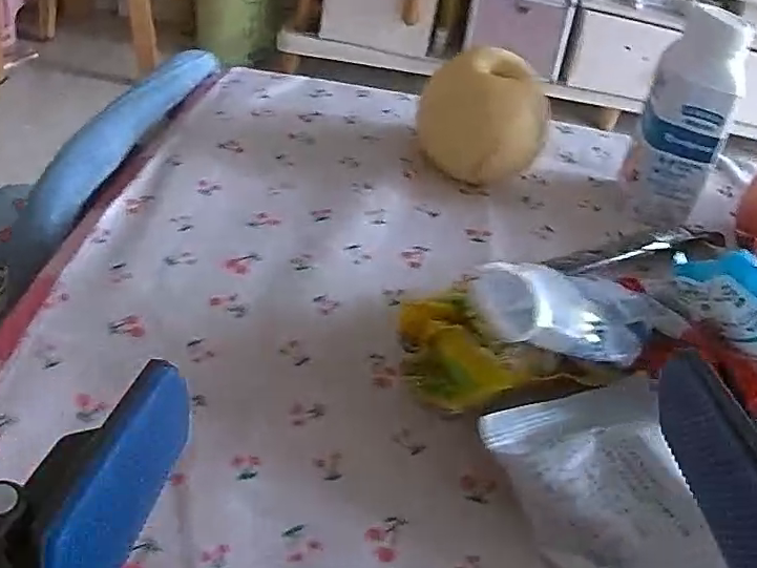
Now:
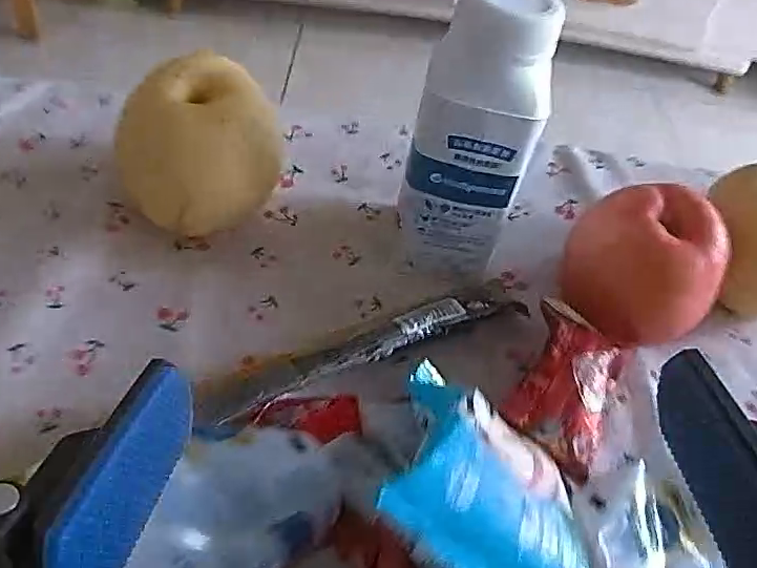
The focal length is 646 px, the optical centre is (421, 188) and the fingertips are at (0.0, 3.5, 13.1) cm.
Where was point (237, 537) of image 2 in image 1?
[615, 325]
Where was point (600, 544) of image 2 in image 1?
out of view
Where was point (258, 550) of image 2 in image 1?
[629, 336]
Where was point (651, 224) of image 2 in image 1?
out of view
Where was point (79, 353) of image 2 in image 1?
[409, 254]
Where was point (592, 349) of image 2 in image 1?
out of view
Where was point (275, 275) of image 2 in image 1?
[544, 214]
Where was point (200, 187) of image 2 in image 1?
[502, 138]
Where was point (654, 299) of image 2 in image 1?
out of view
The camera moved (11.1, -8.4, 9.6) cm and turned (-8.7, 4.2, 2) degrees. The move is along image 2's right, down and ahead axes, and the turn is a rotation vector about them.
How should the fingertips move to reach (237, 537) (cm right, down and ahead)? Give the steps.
Same point in image 1: (615, 325)
Lens distortion: too large to triangulate
Estimated depth ≈ 15.7 cm
Right of the camera ≈ -5.2 cm
Down from the camera ≈ 9.8 cm
Offset = (right, down, depth) − fingertips = (-5.2, 9.8, 15.7) − (0.0, 3.5, 13.1) = (-5.2, 6.3, 2.6) cm
Between the fingers? no
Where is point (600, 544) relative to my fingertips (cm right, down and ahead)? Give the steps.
Same point in image 1: out of view, so can't triangulate
Estimated depth ≈ 19.5 cm
Right of the camera ≈ 6.2 cm
Down from the camera ≈ 12.4 cm
Offset = (right, down, depth) − fingertips = (6.2, 12.4, 19.5) − (0.0, 3.5, 13.1) = (6.2, 8.9, 6.4) cm
Between the fingers? no
